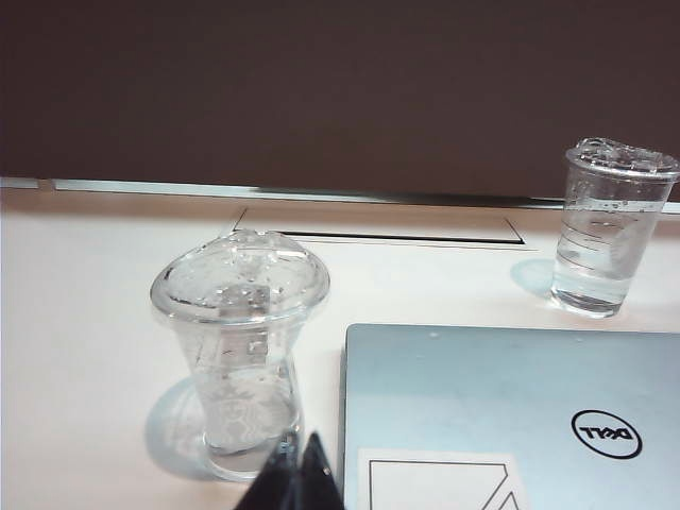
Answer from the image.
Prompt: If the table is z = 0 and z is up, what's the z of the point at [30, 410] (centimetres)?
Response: 0.0

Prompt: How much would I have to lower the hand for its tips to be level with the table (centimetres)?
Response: 17.1

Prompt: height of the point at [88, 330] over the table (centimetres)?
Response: 0.0

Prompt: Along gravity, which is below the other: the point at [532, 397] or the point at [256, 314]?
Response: point at [532, 397]

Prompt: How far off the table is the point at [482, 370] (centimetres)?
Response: 2.1

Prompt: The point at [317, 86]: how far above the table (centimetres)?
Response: 16.7

